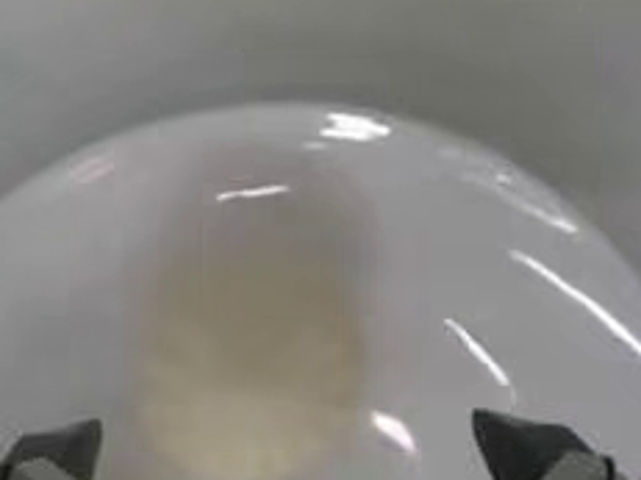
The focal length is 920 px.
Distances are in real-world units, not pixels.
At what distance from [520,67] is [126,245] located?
158 millimetres

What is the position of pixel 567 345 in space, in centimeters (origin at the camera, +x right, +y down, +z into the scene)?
(8.8, 3.8, 33.7)

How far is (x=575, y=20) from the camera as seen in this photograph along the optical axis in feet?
1.139

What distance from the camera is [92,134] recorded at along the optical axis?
31.6 centimetres

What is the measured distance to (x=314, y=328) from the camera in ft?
1.069

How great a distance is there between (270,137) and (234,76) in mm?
34

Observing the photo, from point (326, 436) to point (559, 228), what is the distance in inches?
4.34

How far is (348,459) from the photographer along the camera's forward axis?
13.07 inches

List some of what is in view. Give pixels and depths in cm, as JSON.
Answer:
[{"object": "baozi", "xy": [251, 364], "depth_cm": 32.3}, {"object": "plate", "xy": [556, 334], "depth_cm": 33.6}]

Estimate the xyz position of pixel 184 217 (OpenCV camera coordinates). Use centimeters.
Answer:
(-4.7, -0.8, 30.8)

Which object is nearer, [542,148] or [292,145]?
[292,145]

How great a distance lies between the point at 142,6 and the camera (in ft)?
1.043

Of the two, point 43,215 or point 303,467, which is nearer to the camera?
point 43,215

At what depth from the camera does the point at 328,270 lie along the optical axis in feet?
1.062

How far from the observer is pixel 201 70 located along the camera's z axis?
1.057ft

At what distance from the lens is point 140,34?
318 millimetres

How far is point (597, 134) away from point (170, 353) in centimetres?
17.8
